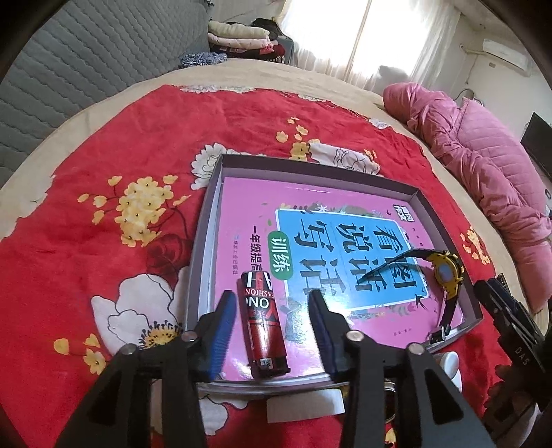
Is the distance from the camera to pixel (279, 292) smaller than the distance from the camera to pixel (311, 155)? True or false?

true

How far off is pixel (360, 215) from whoever took this picture (inches)?

I'd say 9.6 inches.

Please determine whether pixel (253, 151) is closer to the camera than pixel (129, 187). True or false?

false

What is the depth value of pixel (142, 82) (inches)?

That's 21.1 inches.

From where this photo was taken, how far away is pixel (278, 243) (inches)?

Roughly 7.7 inches.

how far between pixel (253, 151) and pixel (279, 292)
[inches]

About 8.4 inches.

